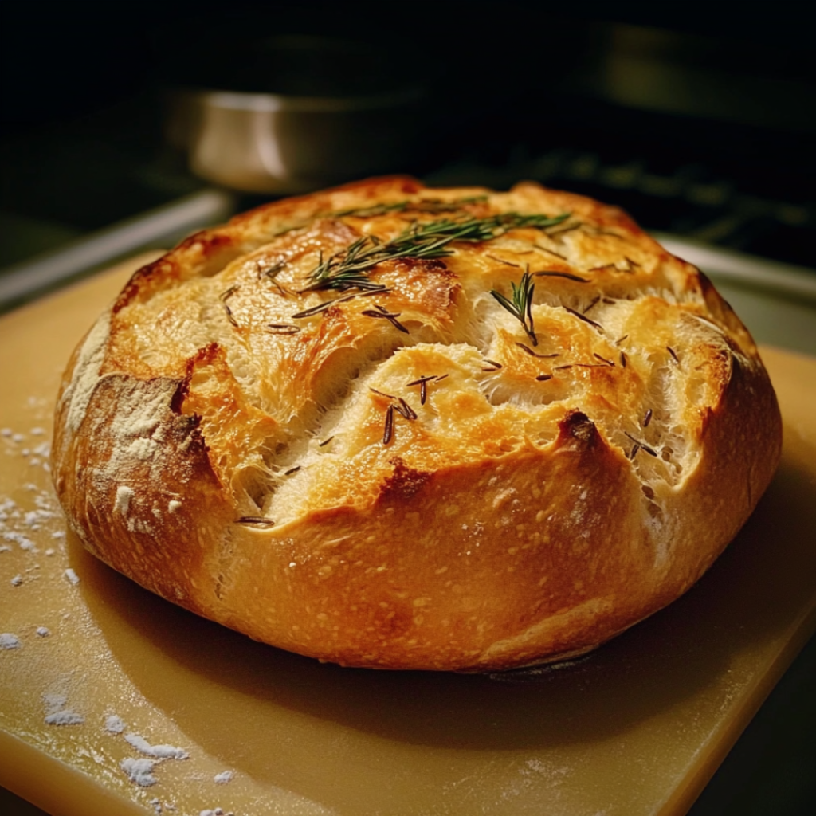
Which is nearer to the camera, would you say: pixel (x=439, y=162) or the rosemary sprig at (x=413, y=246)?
the rosemary sprig at (x=413, y=246)
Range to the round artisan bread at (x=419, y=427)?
48.7cm
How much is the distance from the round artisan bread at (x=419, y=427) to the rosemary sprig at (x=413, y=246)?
9.0cm
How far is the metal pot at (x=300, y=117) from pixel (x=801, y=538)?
39.6cm
